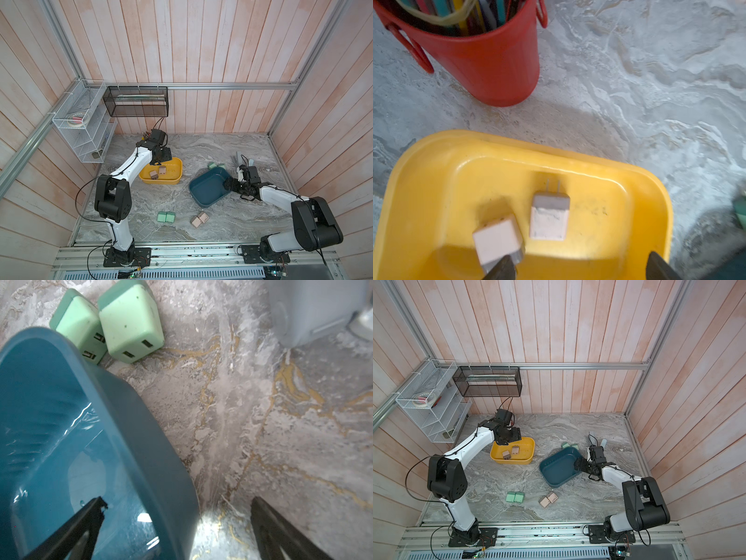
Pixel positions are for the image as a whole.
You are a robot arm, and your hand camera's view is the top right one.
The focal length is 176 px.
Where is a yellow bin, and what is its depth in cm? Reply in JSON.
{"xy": [423, 174], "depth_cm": 15.6}
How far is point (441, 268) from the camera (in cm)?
18.6
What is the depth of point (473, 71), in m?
0.12
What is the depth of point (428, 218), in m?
0.18
